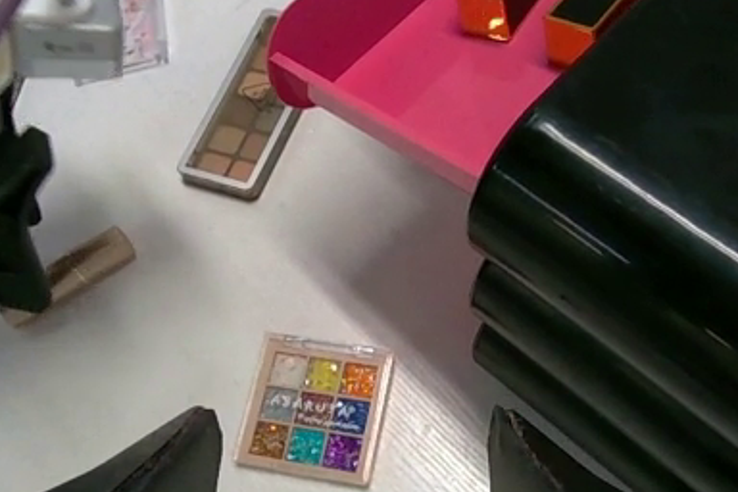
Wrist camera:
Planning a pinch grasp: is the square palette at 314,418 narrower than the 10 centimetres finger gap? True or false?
True.
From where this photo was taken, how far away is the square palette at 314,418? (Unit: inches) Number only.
15.1
